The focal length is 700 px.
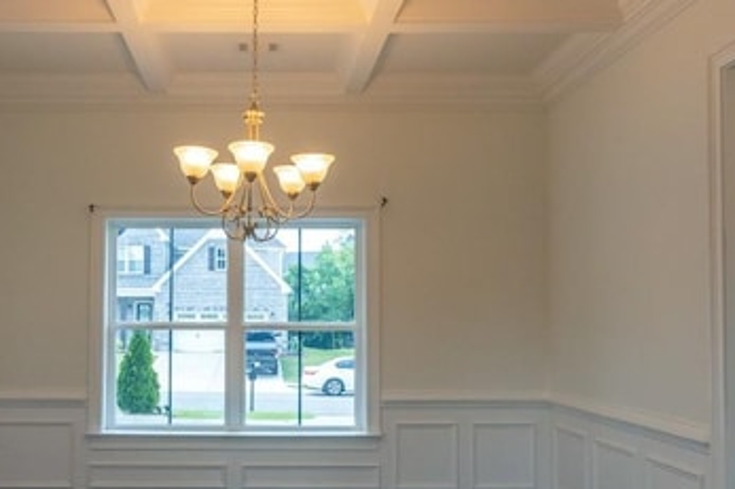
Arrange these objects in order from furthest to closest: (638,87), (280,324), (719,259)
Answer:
(280,324), (638,87), (719,259)

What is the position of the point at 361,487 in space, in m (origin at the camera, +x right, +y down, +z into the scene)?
(-0.05, 1.65, 4.67)

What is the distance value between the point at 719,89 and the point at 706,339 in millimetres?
1068

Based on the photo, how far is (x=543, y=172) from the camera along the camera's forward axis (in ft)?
16.9

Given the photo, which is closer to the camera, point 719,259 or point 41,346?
point 719,259

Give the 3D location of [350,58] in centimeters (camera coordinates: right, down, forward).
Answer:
(-12, -109, 435)

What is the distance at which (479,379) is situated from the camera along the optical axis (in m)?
4.91

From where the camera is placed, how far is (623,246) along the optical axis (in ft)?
13.4

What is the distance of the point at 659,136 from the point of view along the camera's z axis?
380 cm

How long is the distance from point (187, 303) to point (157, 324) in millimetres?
254

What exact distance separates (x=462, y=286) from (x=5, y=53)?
3302mm

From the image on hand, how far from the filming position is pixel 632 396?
3924 millimetres

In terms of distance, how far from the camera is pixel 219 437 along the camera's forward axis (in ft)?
14.9

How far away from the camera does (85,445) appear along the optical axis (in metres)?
4.40

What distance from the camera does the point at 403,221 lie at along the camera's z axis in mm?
4943

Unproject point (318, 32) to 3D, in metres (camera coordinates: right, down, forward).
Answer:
(-0.28, -1.12, 3.90)

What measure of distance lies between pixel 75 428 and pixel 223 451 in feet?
3.34

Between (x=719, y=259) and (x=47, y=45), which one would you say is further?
(x=47, y=45)

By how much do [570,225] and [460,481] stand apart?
1.83 m

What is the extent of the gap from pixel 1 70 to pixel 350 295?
109 inches

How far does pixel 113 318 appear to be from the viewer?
15.3 ft

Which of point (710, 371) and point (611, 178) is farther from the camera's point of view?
point (611, 178)

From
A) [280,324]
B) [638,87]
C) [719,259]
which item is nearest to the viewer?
[719,259]
